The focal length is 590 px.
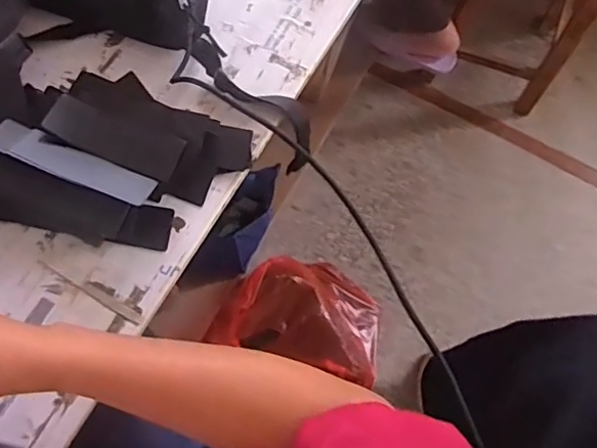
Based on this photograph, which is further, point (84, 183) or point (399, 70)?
point (399, 70)

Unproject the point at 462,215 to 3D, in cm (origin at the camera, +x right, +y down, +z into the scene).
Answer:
(37.9, -2.4, 144.8)

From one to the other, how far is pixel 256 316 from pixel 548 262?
2.169 ft

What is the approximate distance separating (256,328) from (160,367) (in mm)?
805

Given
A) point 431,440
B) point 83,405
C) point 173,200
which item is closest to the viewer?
point 431,440

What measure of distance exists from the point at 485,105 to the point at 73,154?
1.233 meters

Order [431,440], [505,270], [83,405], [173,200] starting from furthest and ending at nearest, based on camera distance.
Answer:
[505,270], [173,200], [83,405], [431,440]

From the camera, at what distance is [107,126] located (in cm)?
59.5

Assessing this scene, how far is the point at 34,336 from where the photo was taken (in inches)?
14.11

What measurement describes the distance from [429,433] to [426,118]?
47.44 inches

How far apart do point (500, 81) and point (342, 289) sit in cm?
67.5

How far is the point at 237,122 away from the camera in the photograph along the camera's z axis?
0.648m

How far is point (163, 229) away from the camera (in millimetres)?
600

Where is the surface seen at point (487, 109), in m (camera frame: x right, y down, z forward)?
(0.479, -0.295, 1.564)

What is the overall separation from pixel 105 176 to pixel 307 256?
0.879m

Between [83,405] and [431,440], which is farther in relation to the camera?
[83,405]

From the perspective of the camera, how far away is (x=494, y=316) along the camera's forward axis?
1.354 m

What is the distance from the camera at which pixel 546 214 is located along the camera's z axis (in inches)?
55.07

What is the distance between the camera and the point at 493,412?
897 mm

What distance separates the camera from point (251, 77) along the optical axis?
2.153 ft

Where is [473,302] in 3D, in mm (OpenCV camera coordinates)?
(381, 169, 1378)

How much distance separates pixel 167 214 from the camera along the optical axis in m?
0.604

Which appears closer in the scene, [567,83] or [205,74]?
[205,74]
